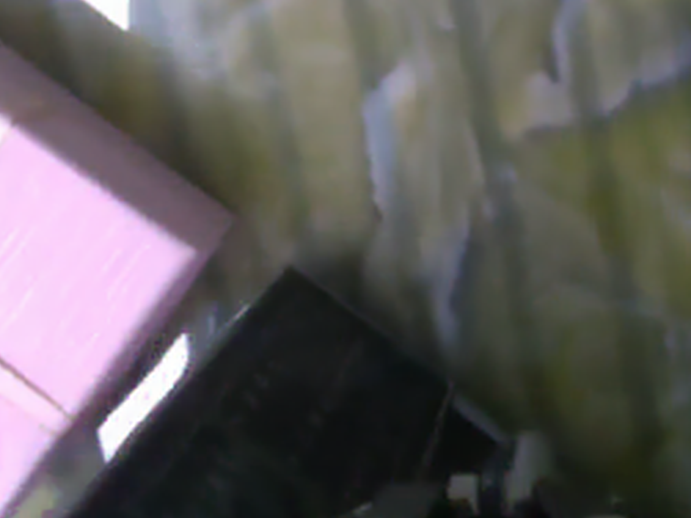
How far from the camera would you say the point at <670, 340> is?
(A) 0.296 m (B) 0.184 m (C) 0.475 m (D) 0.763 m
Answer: (C) 0.475 m
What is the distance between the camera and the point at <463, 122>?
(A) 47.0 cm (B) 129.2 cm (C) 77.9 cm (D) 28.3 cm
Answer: (A) 47.0 cm
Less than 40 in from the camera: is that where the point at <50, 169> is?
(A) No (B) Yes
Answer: (B) Yes
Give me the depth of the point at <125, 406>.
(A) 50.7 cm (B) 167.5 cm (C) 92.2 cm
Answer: (A) 50.7 cm
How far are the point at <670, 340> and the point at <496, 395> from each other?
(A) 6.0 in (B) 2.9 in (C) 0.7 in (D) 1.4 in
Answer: (B) 2.9 in
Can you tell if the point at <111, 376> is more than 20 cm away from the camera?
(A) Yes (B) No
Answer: (A) Yes
